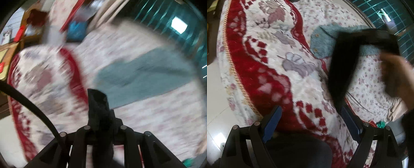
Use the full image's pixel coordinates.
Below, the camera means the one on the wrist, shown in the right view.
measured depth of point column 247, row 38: 17.7 cm
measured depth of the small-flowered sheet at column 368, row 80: 60.6 cm
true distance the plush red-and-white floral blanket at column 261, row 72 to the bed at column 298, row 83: 10.6 cm
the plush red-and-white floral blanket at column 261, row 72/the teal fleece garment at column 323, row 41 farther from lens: The teal fleece garment
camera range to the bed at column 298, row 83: 23.6 cm
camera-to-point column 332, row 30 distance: 52.0 cm
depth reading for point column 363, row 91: 60.9 cm
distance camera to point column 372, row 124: 57.3 cm
